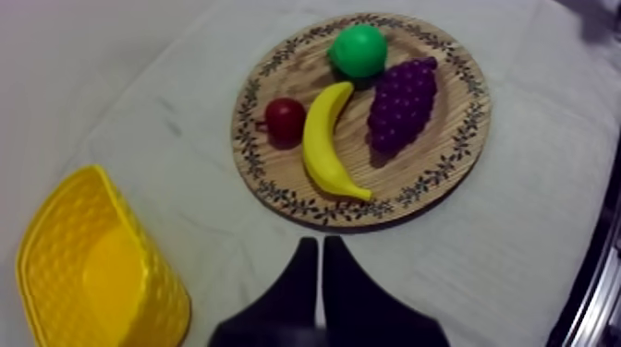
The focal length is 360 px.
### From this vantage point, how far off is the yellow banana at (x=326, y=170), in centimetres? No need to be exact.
It's about 36 cm away.

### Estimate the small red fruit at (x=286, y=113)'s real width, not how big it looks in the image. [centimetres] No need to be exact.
Around 4 cm across.

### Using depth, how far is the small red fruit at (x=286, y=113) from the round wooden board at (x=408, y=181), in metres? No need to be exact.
The distance is about 0.16 m.

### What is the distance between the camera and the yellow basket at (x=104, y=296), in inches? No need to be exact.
Roughly 16 in.

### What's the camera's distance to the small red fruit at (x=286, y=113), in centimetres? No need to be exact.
I'd say 40 cm.

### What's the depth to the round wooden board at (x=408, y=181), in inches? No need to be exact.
The camera is 14 in from the round wooden board at (x=408, y=181).

